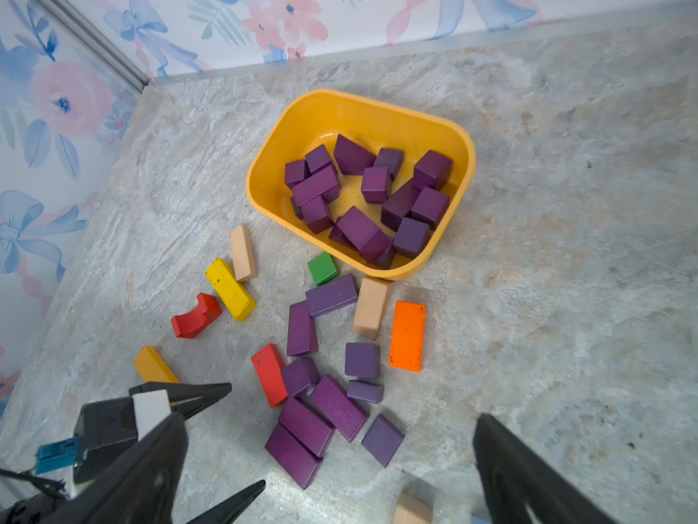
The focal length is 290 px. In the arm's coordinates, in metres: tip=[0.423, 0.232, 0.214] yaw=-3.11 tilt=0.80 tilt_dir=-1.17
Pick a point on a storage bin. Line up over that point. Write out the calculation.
Storage bin: pixel (299, 122)
Spot straight below the gripper: (412, 378)
Offset right in the picture: about -0.114 m
Offset up in the picture: about 0.268 m
Picture right, in the arm's axes = (cos(yaw), sin(yaw)) = (cos(-3.11), sin(-3.11)) = (-1.000, -0.032)
Picture up, in the arm's axes = (-sin(yaw), cos(yaw)) = (0.032, -1.000)
Move = offset right * picture right + offset up * picture up = -0.114 * (-1.000, -0.032) + 0.268 * (0.032, -1.000) = (0.123, -0.264) m
Target = tip + move = (0.423, 0.232) + (0.123, -0.264) = (0.546, -0.032) m
Length of the move = sqrt(0.123^2 + (-0.264)^2) = 0.291 m
Lined up before the move (within 0.02 m)? 0.291 >= 0.02, so no
